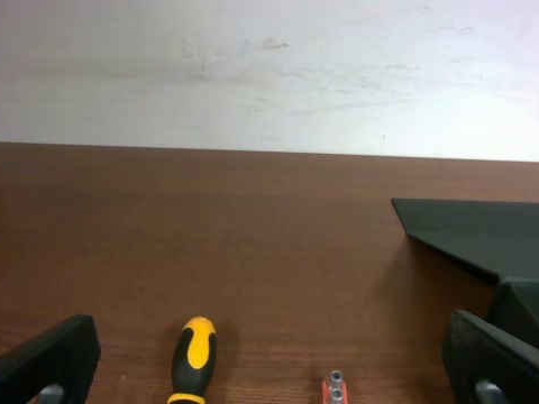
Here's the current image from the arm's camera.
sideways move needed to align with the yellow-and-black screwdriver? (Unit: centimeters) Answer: Close to 5.2 centimeters left.
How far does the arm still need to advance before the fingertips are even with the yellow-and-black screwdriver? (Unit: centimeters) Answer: Looks like 10.8 centimeters.
